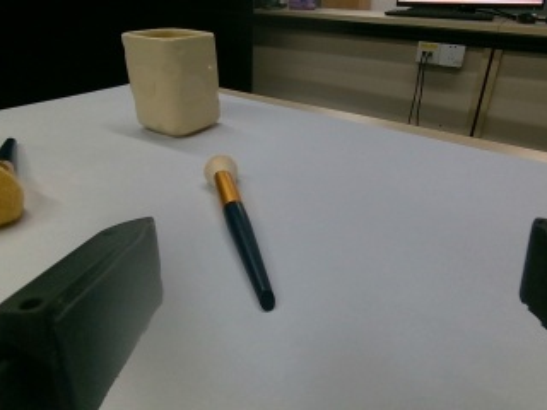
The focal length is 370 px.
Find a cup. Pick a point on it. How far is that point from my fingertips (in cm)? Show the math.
Where the fingertips would meet: pixel (336, 226), depth ~ 11.2 cm
Cup: pixel (170, 55), depth ~ 38.5 cm
Forward = object depth - fingertip depth = 38.5 - 11.2 = 27.3 cm
Right of the fingertips ~ -15.1 cm
Down from the fingertips ~ -16.2 cm
Straight-line distance = sqrt(forward**2 + right**2 + down**2) = sqrt(27.3**2 + (-15.1)**2 + (-16.2)**2) = 35.2 cm
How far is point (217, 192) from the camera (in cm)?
29.8
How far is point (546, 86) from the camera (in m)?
1.285
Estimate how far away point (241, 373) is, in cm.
17.2
